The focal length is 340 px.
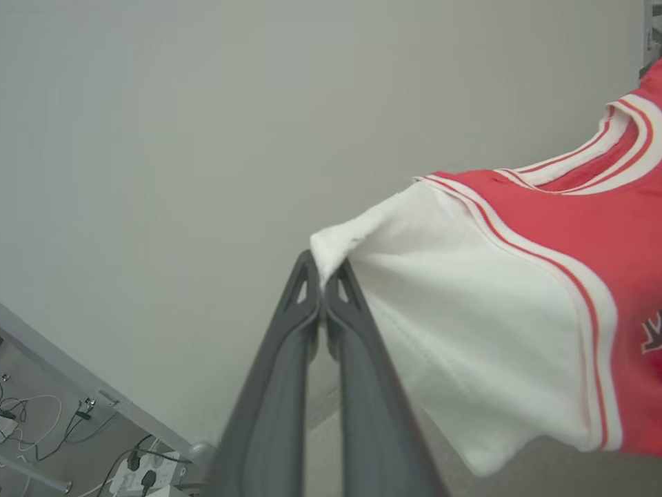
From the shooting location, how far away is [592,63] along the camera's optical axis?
24.33 inches

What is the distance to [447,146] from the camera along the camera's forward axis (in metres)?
0.564

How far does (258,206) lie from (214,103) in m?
0.146

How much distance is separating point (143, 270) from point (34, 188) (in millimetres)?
160

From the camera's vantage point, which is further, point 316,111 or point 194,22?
point 316,111

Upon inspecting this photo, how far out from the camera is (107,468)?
1012 millimetres

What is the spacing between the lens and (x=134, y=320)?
47.4cm

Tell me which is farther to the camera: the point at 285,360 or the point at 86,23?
the point at 86,23

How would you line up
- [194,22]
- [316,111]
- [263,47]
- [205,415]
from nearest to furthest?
[194,22]
[263,47]
[316,111]
[205,415]

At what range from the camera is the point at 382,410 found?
0.199ft

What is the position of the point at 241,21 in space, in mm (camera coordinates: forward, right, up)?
(371, -104, 266)

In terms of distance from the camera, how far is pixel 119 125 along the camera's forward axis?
0.365 metres

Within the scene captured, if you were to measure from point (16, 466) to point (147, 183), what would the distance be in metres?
1.149

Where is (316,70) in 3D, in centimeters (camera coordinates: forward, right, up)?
(43.2, -1.9, 23.6)

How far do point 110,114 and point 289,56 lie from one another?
0.225 metres

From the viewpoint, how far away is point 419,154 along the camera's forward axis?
549 millimetres

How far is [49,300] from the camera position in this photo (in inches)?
16.40

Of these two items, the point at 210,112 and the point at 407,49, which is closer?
the point at 210,112

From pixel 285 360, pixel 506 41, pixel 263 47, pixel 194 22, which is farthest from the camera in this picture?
pixel 506 41

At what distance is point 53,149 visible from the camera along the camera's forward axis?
34.8 cm

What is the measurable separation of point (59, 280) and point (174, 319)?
0.161m

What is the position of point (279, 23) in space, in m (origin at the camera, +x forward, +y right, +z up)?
(0.389, -0.062, 0.274)

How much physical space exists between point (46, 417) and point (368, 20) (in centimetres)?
188.1
